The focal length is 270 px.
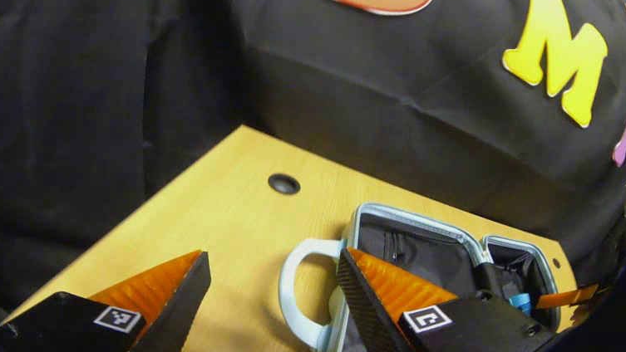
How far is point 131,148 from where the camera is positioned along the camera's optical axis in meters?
0.43

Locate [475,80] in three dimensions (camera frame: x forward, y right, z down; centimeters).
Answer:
(38.7, 30.7, -18.3)

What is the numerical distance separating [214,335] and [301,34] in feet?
1.59

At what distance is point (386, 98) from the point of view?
0.43 metres

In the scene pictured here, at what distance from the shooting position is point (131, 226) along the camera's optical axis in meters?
0.22

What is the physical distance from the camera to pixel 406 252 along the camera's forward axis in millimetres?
318

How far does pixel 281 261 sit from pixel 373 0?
1.517 ft

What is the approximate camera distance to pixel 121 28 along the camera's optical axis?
279 millimetres

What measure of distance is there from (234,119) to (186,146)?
13.1 cm

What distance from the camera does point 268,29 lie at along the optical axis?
384 millimetres

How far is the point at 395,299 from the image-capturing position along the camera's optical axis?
9.7 cm

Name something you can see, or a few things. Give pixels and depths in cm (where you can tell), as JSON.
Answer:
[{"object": "suitcase handle", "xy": [288, 287]}, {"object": "table", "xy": [216, 214], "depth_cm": 29.4}]

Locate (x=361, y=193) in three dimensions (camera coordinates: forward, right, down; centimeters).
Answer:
(45.1, 8.4, 3.6)

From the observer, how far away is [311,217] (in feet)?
1.17

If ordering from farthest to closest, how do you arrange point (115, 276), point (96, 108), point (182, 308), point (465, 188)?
point (465, 188)
point (96, 108)
point (115, 276)
point (182, 308)

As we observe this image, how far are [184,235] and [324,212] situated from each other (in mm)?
197

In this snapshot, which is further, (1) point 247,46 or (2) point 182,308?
(1) point 247,46

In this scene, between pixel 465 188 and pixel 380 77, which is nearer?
pixel 380 77
